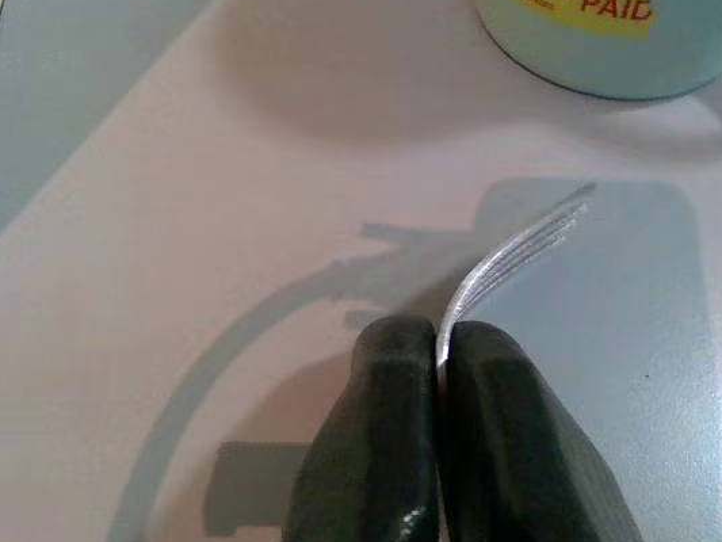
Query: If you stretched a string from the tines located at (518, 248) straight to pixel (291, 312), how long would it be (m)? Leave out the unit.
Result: 0.053
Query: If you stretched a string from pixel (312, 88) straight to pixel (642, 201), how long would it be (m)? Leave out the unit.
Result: 0.090
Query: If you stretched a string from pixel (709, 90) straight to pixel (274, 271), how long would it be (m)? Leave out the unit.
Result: 0.126
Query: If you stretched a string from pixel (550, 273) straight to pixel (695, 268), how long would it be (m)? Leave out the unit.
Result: 0.034
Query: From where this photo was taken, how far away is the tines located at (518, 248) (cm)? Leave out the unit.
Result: 12.3
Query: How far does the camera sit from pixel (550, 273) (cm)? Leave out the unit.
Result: 12.3
